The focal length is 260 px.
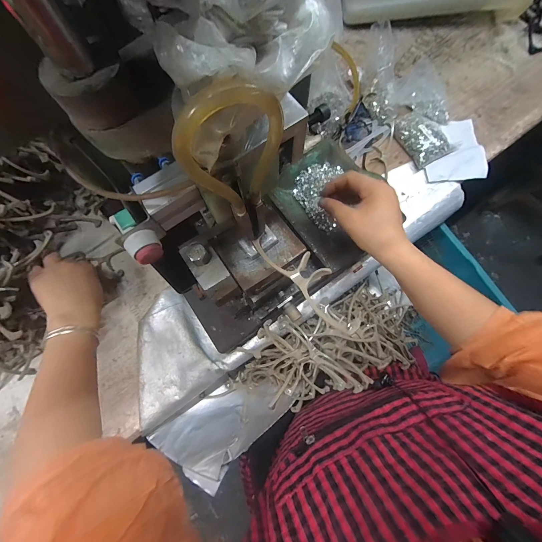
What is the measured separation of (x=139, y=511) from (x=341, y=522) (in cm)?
17.0

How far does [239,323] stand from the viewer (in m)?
0.39

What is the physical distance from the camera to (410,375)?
40.3 cm

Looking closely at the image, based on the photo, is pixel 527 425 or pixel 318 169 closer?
pixel 527 425

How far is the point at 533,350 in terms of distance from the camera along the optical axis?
279 mm

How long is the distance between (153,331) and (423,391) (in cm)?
38.1

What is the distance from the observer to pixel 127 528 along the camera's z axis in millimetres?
212

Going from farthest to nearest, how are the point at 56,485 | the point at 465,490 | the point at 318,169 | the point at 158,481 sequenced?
the point at 318,169 → the point at 158,481 → the point at 56,485 → the point at 465,490

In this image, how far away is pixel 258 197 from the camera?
0.684 feet

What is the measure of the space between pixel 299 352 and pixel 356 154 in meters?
0.39

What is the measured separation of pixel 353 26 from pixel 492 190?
1.09 metres

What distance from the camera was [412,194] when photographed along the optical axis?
49.8 cm

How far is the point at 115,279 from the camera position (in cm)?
46.6

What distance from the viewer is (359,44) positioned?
2.023 feet

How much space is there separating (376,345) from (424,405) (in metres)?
0.15

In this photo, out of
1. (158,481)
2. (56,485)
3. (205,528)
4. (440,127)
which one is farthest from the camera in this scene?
(205,528)

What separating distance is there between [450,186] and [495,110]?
236 mm

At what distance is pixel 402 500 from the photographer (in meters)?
0.18

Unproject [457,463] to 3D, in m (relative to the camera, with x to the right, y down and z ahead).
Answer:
(0.143, 0.147, 0.202)

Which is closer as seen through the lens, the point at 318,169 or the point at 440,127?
the point at 318,169

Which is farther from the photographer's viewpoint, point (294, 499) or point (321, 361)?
point (321, 361)

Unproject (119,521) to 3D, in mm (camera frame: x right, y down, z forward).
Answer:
(-122, 202, 212)

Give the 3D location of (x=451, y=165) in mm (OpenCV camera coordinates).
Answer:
(344, -201, 502)
